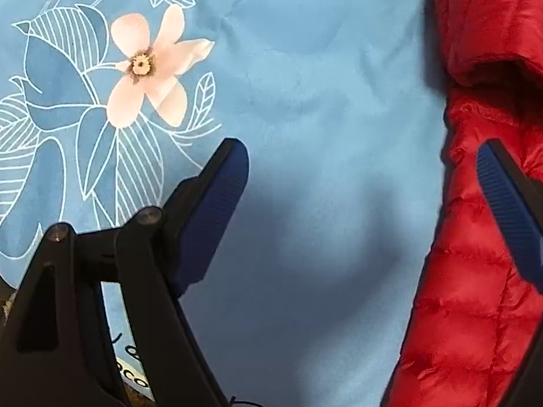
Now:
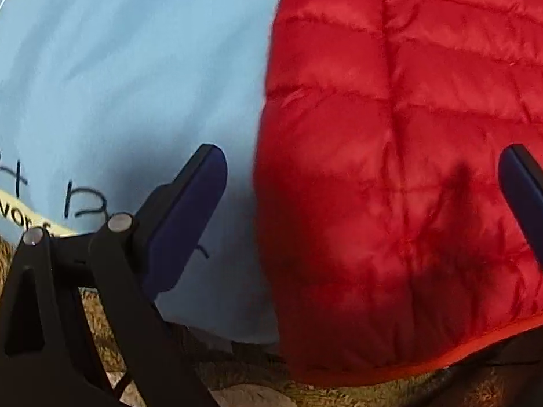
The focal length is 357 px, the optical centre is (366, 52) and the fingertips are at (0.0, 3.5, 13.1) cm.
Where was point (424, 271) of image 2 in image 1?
out of view
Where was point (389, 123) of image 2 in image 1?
[486, 387]
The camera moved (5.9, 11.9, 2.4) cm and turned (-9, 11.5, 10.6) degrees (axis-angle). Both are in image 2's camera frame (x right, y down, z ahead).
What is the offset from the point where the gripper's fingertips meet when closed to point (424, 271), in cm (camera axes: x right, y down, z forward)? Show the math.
In image 1: out of view, so can't triangulate
Depth by eye ≈ 10.7 cm
Right of the camera ≈ 2.0 cm
Down from the camera ≈ 7.7 cm
From the fingertips = (right, down, depth) - fingertips = (2.0, 7.7, 10.7) - (0.0, 3.5, 13.1) = (2.0, 4.2, -2.4) cm
Would the fingertips close on that exact spot? no
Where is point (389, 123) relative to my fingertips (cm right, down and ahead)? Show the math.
In image 1: (486, 387)
Lens distortion: too large to triangulate
Depth by eye ≈ 13.6 cm
Right of the camera = (x - centre x) · depth / focal length = (389 - 366) · 13.6 / 357 = 0.9 cm
Down from the camera = (y - centre y) · depth / focal length = (123 - 52) · 13.6 / 357 = 2.7 cm
From the fingertips = (right, down, depth) - fingertips = (0.9, 2.7, 13.6) - (0.0, 3.5, 13.1) = (0.9, -0.8, 0.5) cm
Would the fingertips close on that exact spot? maybe
